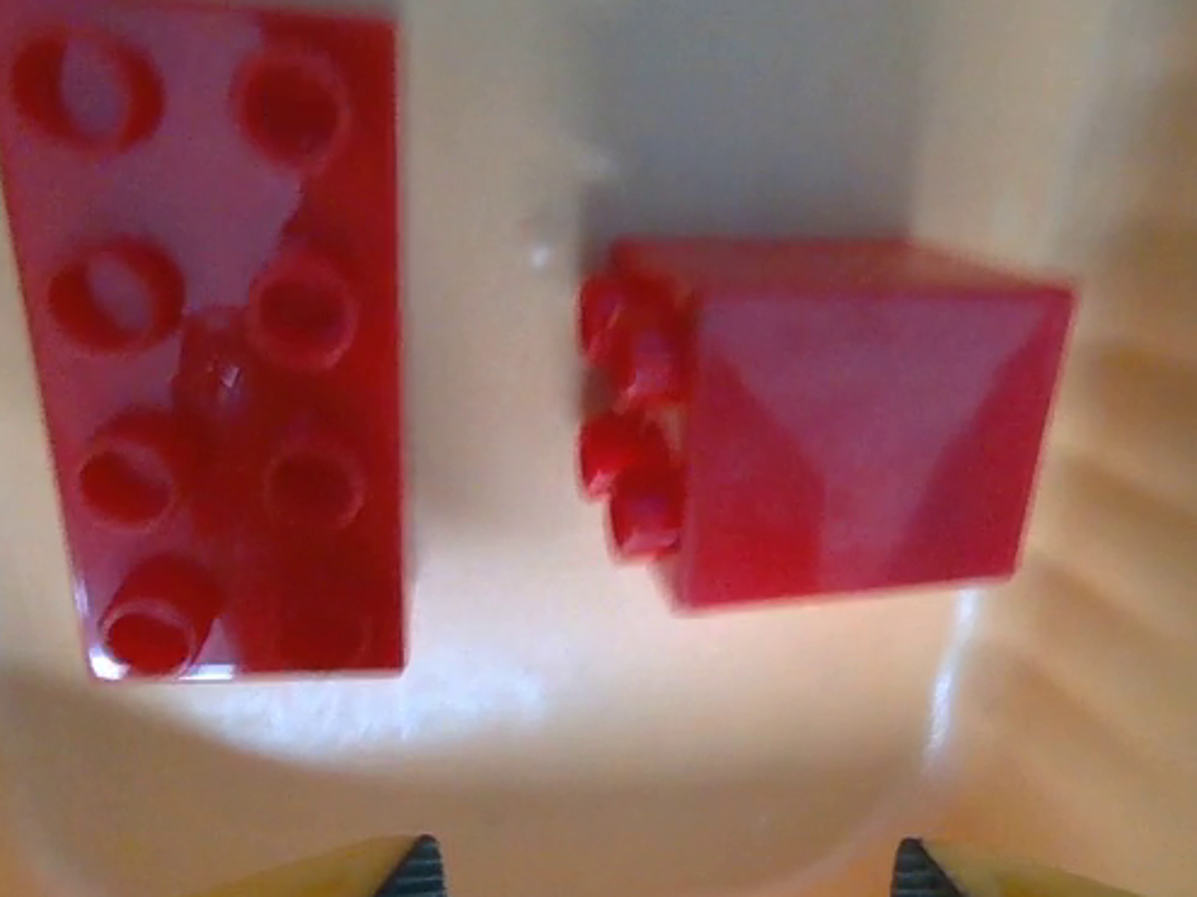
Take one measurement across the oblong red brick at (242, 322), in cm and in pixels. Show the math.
Physical span ≈ 3.1 cm
Edge pixels: (28, 326), (400, 320)
Span in the image = √((400 − 28)² + (326 − 320)²) = 372 px
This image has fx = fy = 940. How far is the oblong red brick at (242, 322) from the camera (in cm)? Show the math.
Depth = focal length × physical span / span in the image = 940 × 3.1 / 372 = 7.8 cm
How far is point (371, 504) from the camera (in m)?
0.09
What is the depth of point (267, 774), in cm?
12.5
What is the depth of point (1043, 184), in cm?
11.1
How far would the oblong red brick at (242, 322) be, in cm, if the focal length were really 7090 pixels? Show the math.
Depth = focal length × physical span / span in the image = 7090 × 3.1 / 372 = 59.1 cm
